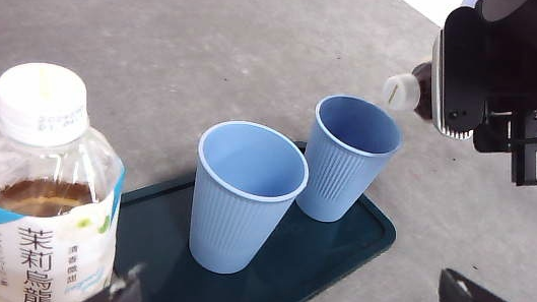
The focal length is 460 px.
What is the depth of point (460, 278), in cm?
11.4
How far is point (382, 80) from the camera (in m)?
0.747
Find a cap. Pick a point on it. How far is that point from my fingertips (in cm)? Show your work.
Where the fingertips would meet: at (294, 285), depth ≈ 12.3 cm
Cap: at (41, 97), depth ≈ 17.1 cm
Ahead = object depth − fingertip depth = 17.1 − 12.3 = 4.8 cm
Right of the fingertips ≈ -9.3 cm
Down from the fingertips ≈ -5.8 cm
Distance = √(ahead² + right² + down²) = √(4.8² + (-9.3)² + (-5.8)²) = 12.0 cm
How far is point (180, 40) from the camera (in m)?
0.635
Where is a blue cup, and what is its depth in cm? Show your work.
Location: (356, 137)
Opposite edges: (297, 203), (374, 105)
Size in the image = √((374 − 297)² + (203 − 105)²) = 125 px
Real size ≈ 12.3 cm
Distance from the camera = focal length × real size ÷ size in the image = 460 × 12.3 ÷ 125 = 45.3 cm
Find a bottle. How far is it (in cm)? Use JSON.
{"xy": [43, 176], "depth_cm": 18.4}
